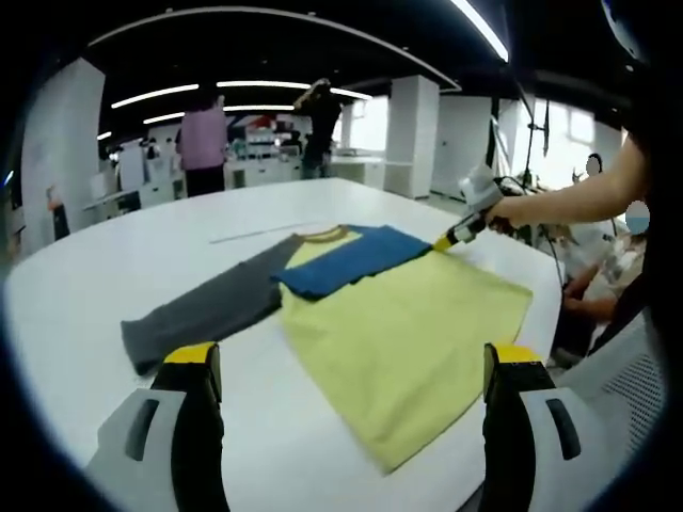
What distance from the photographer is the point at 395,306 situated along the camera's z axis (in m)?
0.30

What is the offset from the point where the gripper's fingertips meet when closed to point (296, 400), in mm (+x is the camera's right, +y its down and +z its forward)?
(-47, 85, 44)

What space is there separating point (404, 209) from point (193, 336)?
70.3cm

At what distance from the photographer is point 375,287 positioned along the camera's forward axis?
0.33 m

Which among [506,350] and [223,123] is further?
[223,123]

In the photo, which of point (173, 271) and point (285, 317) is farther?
point (173, 271)

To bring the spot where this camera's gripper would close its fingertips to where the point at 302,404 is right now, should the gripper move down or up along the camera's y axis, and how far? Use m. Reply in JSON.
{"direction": "down", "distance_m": 0.087}

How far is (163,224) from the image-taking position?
1.721 ft

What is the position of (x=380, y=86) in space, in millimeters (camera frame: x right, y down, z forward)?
(719, -4006, 4457)

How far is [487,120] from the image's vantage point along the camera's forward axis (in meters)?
3.53

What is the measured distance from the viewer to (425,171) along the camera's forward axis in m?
4.33

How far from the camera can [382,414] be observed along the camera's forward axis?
15.8 cm

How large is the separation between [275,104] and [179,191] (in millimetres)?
4655

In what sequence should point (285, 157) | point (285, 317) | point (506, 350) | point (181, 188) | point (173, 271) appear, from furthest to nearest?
point (285, 157) > point (181, 188) > point (173, 271) > point (285, 317) > point (506, 350)

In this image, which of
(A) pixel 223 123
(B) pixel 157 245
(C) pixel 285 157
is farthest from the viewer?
(C) pixel 285 157

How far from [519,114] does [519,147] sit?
74.4 cm

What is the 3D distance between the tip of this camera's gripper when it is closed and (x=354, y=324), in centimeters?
14.2

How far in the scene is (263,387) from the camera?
175mm

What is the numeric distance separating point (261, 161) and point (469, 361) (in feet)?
8.49

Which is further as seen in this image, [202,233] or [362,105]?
[362,105]

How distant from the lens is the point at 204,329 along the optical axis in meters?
0.22

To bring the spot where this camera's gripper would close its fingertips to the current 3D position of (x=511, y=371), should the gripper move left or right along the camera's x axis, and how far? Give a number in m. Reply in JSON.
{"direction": "right", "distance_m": 0.068}

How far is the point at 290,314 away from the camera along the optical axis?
0.855 feet

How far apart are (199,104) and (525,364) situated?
2193 mm

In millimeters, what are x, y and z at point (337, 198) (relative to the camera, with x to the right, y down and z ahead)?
(-48, -190, 812)

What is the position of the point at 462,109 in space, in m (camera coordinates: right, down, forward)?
(2.459, -3.121, 3.839)
